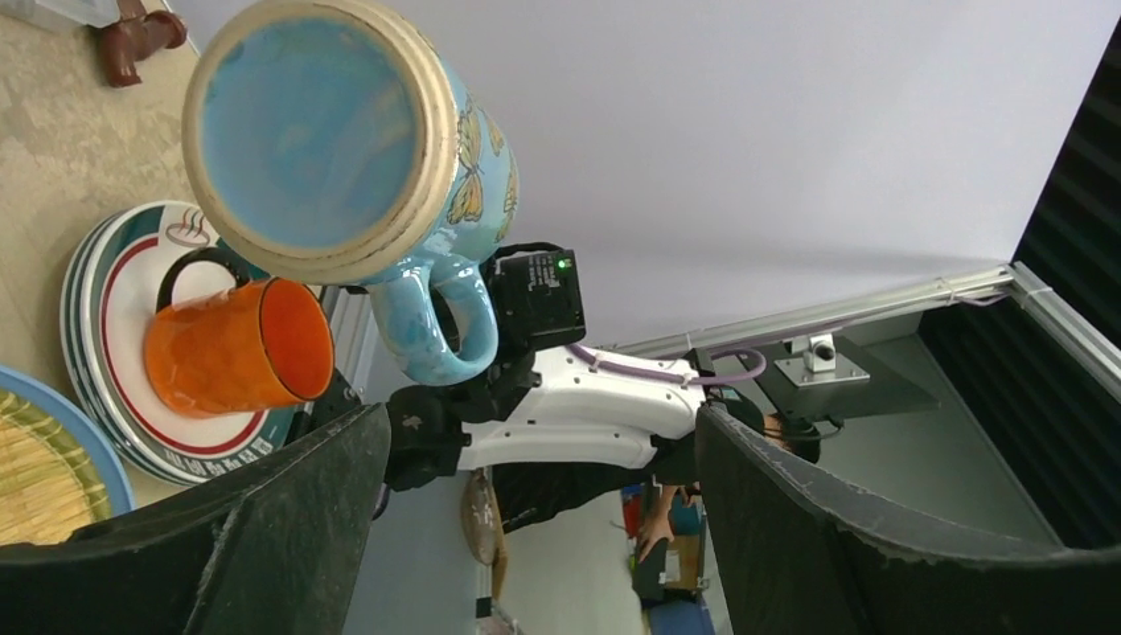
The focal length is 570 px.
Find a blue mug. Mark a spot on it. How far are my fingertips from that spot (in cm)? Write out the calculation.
Where the fingertips would meet: pixel (539, 414), depth ≈ 14.8 cm
Blue mug: pixel (352, 171), depth ≈ 16.2 cm
Ahead = object depth - fingertip depth = 16.2 - 14.8 = 1.4 cm
Right of the fingertips ≈ -5.4 cm
Down from the fingertips ≈ -6.7 cm
Straight-line distance = √(ahead² + right² + down²) = √(1.4² + (-5.4)² + (-6.7)²) = 8.7 cm
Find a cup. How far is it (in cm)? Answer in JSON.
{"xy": [239, 347], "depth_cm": 35.0}
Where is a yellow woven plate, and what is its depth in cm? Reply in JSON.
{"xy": [52, 488], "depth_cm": 28.4}
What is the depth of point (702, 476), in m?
0.135
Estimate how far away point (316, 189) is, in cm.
16.3
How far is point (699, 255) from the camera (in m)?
0.797
